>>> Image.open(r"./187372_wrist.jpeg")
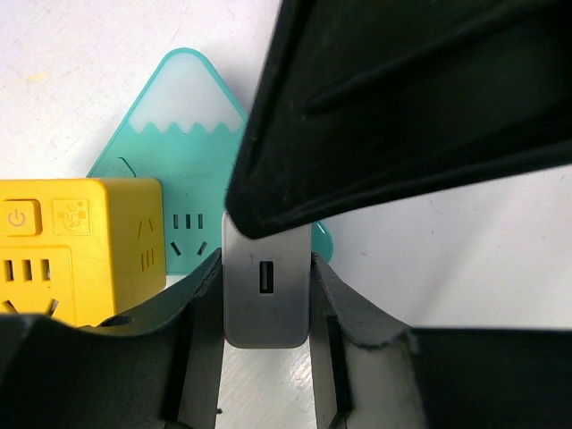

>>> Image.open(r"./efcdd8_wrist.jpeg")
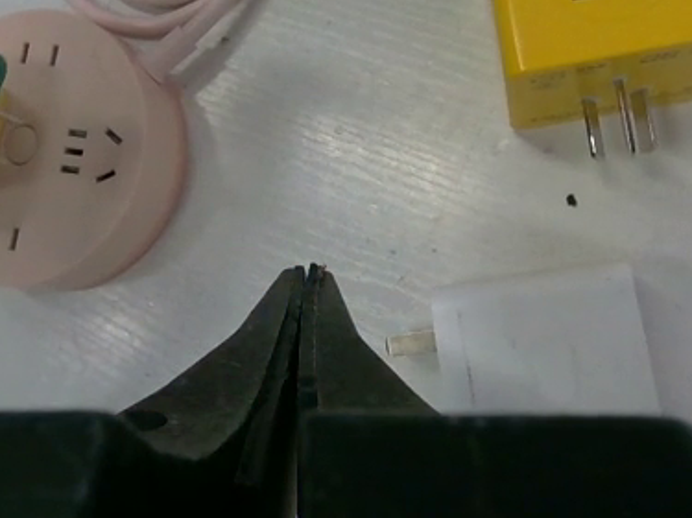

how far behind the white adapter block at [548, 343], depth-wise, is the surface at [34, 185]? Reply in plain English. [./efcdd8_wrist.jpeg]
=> The range offset of the surface at [34, 185] beyond the white adapter block at [548, 343] is 47 millimeters.
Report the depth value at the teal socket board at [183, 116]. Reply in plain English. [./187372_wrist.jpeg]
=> The teal socket board at [183, 116] is at a depth of 175 millimeters.
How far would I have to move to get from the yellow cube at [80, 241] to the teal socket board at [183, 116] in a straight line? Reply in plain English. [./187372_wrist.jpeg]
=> In the real scene, the yellow cube at [80, 241] and the teal socket board at [183, 116] are separated by 84 millimeters, point to point.
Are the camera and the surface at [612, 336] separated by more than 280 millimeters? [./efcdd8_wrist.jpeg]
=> no
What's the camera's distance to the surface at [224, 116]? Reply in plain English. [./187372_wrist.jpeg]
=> The surface at [224, 116] is at a depth of 176 millimeters.
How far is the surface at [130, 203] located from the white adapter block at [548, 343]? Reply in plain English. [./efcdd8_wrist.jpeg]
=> The segment joining the surface at [130, 203] and the white adapter block at [548, 343] has a length of 137 millimeters.
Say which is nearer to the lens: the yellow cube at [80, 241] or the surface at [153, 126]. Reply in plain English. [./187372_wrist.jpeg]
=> Comparing the yellow cube at [80, 241] with the surface at [153, 126], the nearer to the camera is the yellow cube at [80, 241].
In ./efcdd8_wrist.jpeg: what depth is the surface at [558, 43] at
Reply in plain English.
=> The distance between the lens and the surface at [558, 43] is 175 millimeters.
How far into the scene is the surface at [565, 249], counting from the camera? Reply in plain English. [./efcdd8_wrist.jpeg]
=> The estimated depth of the surface at [565, 249] from the camera is 228 millimeters.
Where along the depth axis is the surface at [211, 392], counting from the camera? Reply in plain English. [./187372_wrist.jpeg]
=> Measured from the camera, the surface at [211, 392] is 104 millimeters away.
